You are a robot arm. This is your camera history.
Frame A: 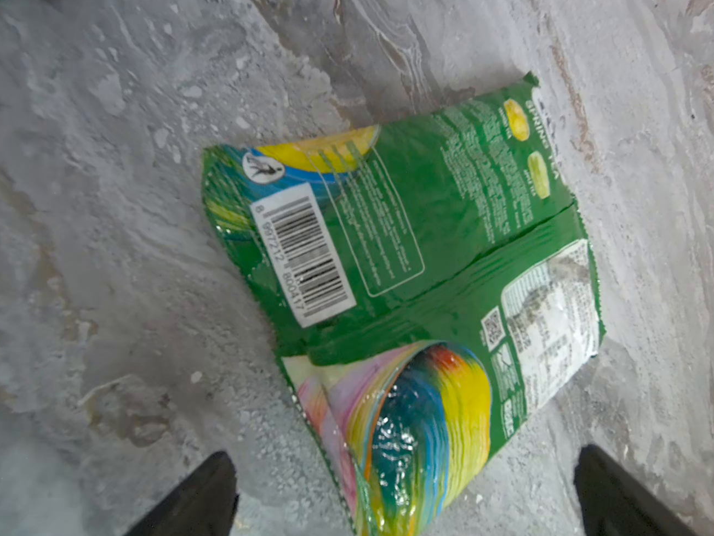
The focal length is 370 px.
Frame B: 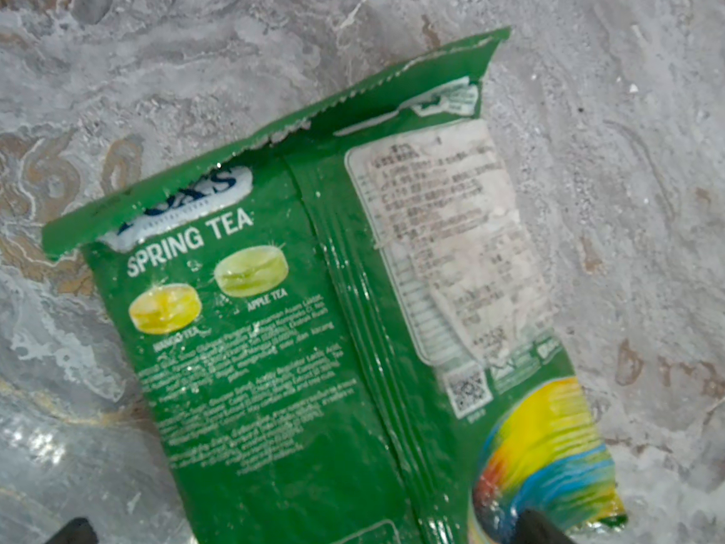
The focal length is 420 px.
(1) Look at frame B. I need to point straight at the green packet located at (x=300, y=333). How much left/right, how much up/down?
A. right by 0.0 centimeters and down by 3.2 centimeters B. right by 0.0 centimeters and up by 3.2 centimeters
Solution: B.
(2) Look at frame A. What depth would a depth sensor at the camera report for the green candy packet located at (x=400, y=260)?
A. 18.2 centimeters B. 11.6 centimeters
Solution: B.
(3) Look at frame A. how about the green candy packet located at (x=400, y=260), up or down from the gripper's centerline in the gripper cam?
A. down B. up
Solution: B.
